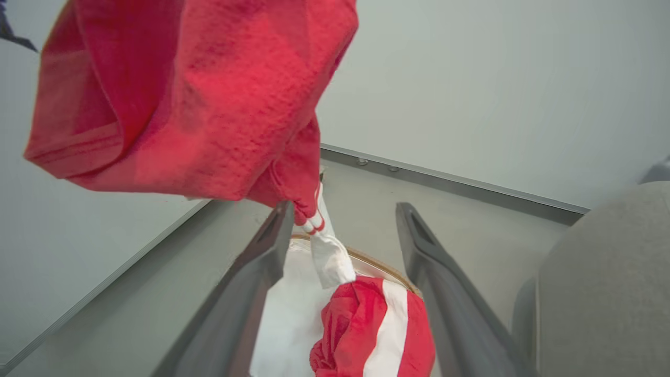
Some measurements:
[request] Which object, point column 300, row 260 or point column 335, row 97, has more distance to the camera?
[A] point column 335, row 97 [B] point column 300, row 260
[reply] [A]
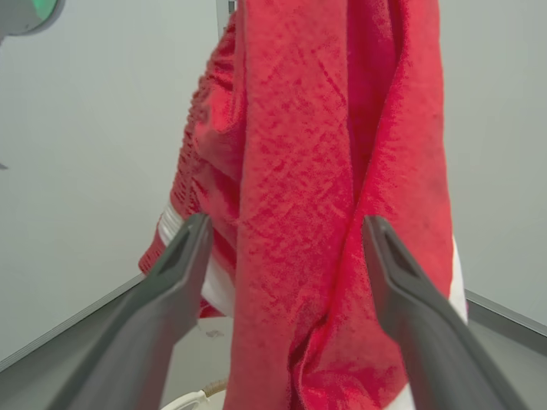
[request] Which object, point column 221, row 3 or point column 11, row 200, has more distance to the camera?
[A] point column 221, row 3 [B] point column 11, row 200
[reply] [A]
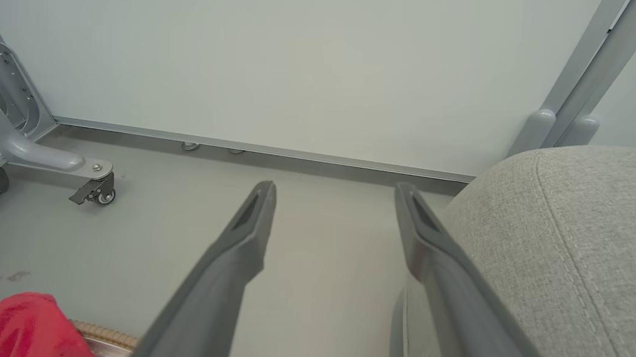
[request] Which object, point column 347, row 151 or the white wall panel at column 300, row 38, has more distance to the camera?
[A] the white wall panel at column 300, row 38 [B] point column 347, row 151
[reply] [B]
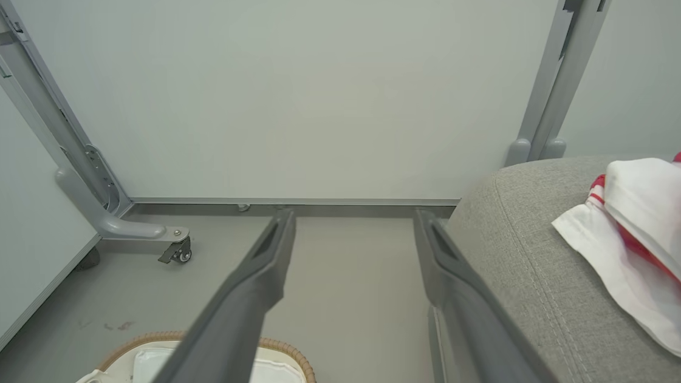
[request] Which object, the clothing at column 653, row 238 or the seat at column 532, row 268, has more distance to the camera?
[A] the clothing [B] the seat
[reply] [B]
